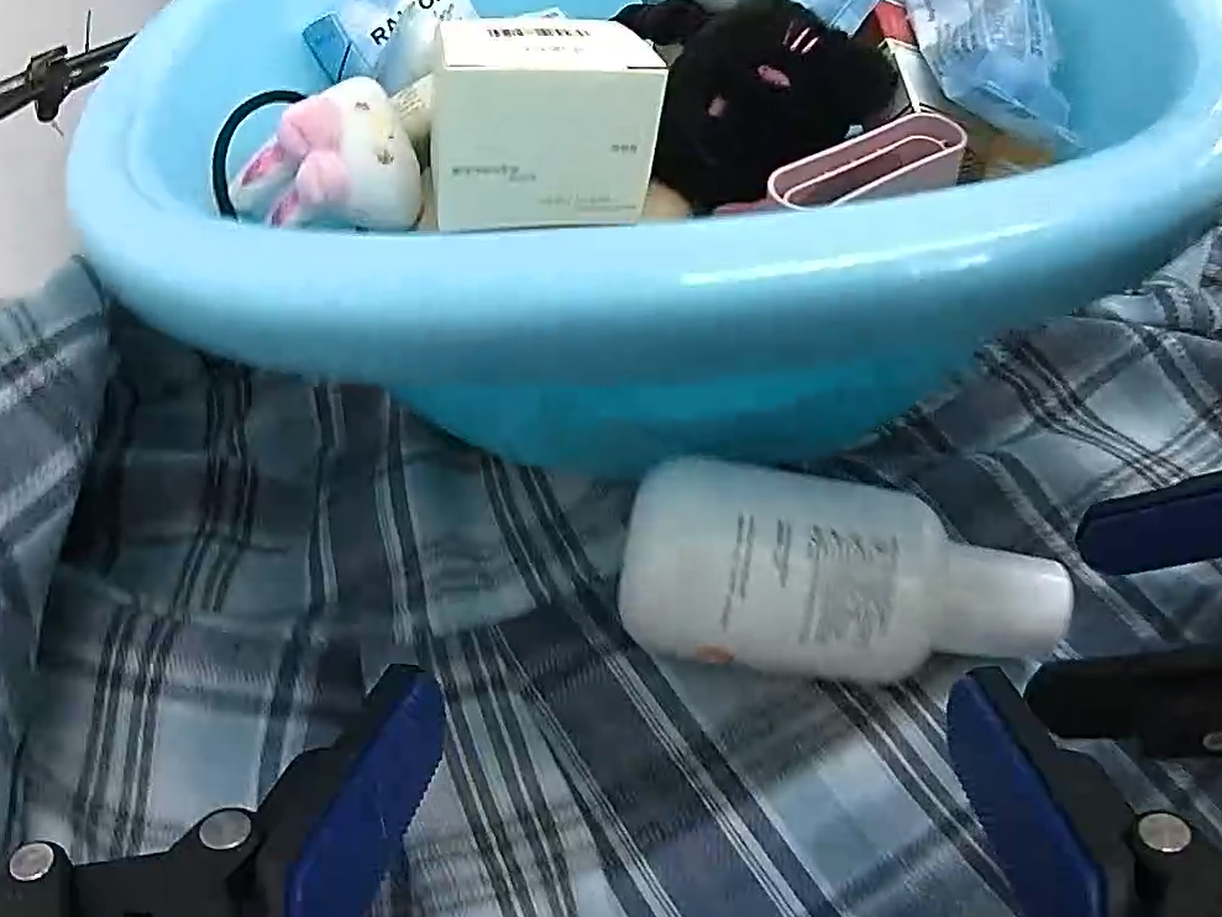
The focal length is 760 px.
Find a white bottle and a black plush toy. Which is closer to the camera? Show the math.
White bottle: at (807, 567), depth ~ 13.8 cm
Black plush toy: at (760, 99), depth ~ 17.7 cm
Depths: 13.8 < 17.7
Answer: white bottle
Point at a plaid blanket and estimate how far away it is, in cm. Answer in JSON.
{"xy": [572, 871], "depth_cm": 12.9}
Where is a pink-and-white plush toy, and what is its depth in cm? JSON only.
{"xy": [331, 156], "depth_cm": 15.6}
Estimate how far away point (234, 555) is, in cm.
18.4
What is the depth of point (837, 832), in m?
0.135
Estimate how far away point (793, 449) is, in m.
0.177
